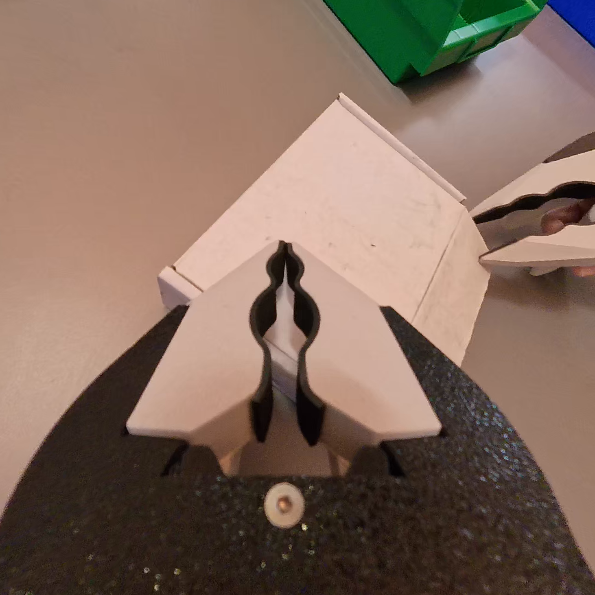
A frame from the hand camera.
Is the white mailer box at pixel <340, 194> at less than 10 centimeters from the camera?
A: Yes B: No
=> B: No
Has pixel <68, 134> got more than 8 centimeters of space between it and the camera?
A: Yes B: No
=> A: Yes
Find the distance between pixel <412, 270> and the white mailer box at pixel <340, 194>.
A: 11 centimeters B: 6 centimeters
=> B: 6 centimeters
